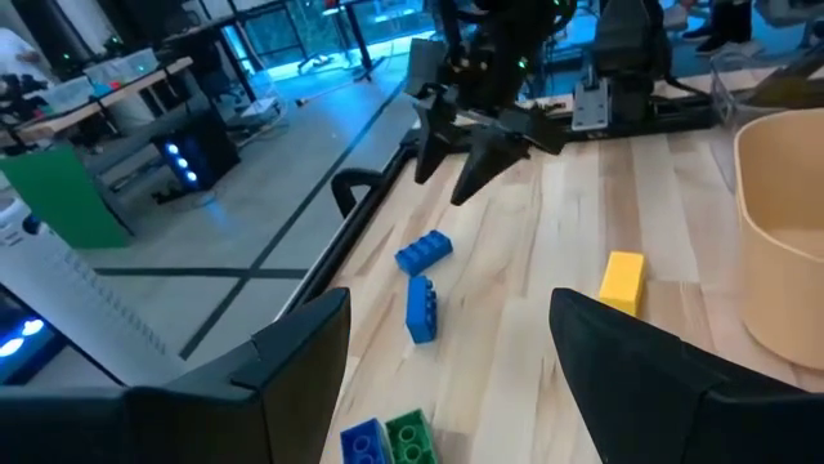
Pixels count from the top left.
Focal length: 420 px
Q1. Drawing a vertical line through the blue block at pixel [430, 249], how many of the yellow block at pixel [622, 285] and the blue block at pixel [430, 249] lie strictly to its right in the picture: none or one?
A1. one

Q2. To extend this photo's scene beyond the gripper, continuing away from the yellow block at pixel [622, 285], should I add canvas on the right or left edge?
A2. left

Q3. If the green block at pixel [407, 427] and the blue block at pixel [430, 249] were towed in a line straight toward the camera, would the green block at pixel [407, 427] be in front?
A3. yes

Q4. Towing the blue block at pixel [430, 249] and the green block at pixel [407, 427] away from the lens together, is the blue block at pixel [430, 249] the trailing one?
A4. no

